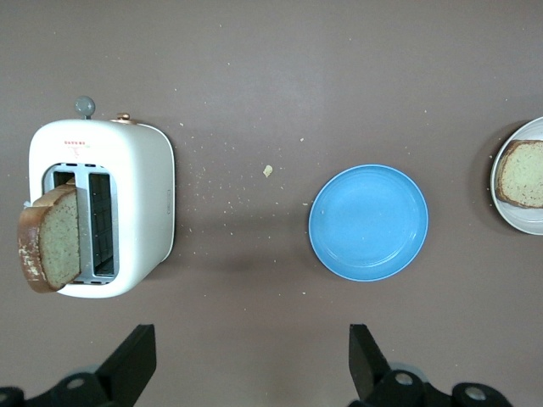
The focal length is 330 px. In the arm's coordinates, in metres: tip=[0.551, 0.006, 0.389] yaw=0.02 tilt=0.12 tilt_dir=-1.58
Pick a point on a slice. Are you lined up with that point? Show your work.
Slice: at (47, 224)
Going straight down, the gripper lands at: (268, 195)
Gap right in the picture ≈ -0.224 m
Gap up in the picture ≈ 0.011 m, ignoring height (the point only appears below the landing spot because of the viewpoint)
Picture right, in the arm's axes = (cos(yaw), sin(yaw)) = (cos(0.02), sin(0.02)) = (1.000, 0.020)
Picture up, in the arm's axes = (-sin(yaw), cos(yaw)) = (-0.020, 1.000)
Move = gap right * picture right + gap up * picture up = -0.224 * (1.000, 0.020) + 0.011 * (-0.020, 1.000) = (-0.224, 0.007) m
Target = tip + move = (0.551, 0.006) + (-0.224, 0.007) = (0.327, 0.013) m
Distance to move = sqrt((-0.224)^2 + 0.007^2) = 0.224 m
Lined up (within 0.02 m)? 0.224 >= 0.02, so no
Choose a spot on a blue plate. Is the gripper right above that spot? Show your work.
Blue plate: at (368, 216)
Going straight down, the gripper lands at: (268, 195)
Gap right in the picture ≈ 0.168 m
Gap up in the picture ≈ -0.037 m
Picture right, in the arm's axes = (cos(yaw), sin(yaw)) = (cos(0.02), sin(0.02)) = (1.000, 0.020)
Picture up, in the arm's axes = (-sin(yaw), cos(yaw)) = (-0.020, 1.000)
Move = gap right * picture right + gap up * picture up = 0.168 * (1.000, 0.020) + (-0.037) * (-0.020, 1.000) = (0.169, -0.034) m
Target = tip + move = (0.551, 0.006) + (0.169, -0.034) = (0.720, -0.028) m
Distance to move = sqrt(0.169^2 + (-0.034)^2) = 0.172 m
Lined up (within 0.02 m)? 0.172 >= 0.02, so no
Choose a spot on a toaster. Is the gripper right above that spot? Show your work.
Toaster: at (120, 158)
Going straight down, the gripper lands at: (268, 195)
Gap right in the picture ≈ -0.170 m
Gap up in the picture ≈ 0.074 m
Picture right, in the arm's axes = (cos(yaw), sin(yaw)) = (cos(0.02), sin(0.02)) = (1.000, 0.020)
Picture up, in the arm's axes = (-sin(yaw), cos(yaw)) = (-0.020, 1.000)
Move = gap right * picture right + gap up * picture up = -0.170 * (1.000, 0.020) + 0.074 * (-0.020, 1.000) = (-0.171, 0.071) m
Target = tip + move = (0.551, 0.006) + (-0.171, 0.071) = (0.380, 0.077) m
Distance to move = sqrt((-0.171)^2 + 0.071^2) = 0.185 m
Lined up (within 0.02 m)? 0.185 >= 0.02, so no
